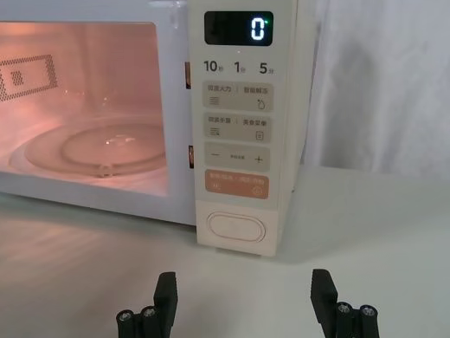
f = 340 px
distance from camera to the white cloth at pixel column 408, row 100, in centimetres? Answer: Roughly 55.7 cm from the viewpoint.
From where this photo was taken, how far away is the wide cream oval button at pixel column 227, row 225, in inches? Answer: It's roughly 12.9 in from the lens.
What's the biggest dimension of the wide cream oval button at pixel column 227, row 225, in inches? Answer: My estimate is 2.2 in.
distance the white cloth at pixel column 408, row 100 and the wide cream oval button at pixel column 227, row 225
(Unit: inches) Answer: They're about 16.1 in apart.
